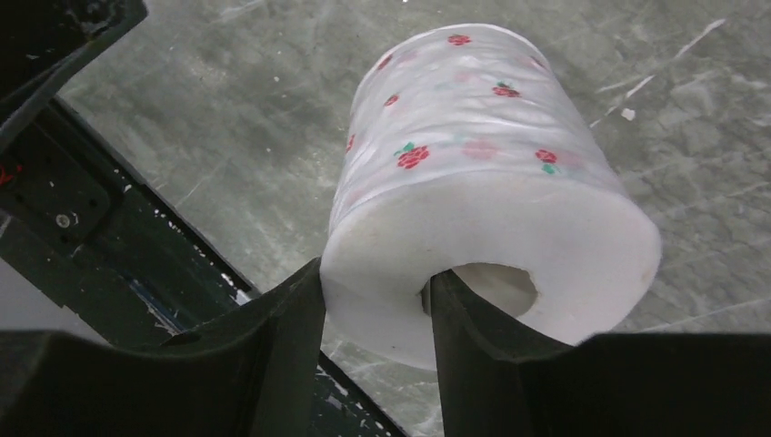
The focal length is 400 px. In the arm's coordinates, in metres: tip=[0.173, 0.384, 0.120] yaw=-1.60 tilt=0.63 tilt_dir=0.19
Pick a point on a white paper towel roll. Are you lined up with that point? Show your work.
White paper towel roll: at (480, 190)
Going straight down, the gripper lands at: (377, 266)
Error right in the picture ≈ 0.034 m
Error up in the picture ≈ 0.036 m
Picture right, in the arm's axes = (cos(yaw), sin(yaw)) = (cos(-1.60), sin(-1.60)) = (-0.029, -1.000)
Picture up, in the arm's axes = (-sin(yaw), cos(yaw)) = (1.000, -0.029)
Move = error right × picture right + error up × picture up = 0.034 × (-0.029, -1.000) + 0.036 × (1.000, -0.029) = (0.035, -0.035) m
Goal = tip + move = (0.173, 0.384) + (0.035, -0.035) = (0.208, 0.349) m
Length of the move = √(0.035² + (-0.035)²) = 0.049 m
Lined up (within 0.02 m)? 0.049 ≥ 0.02, so no
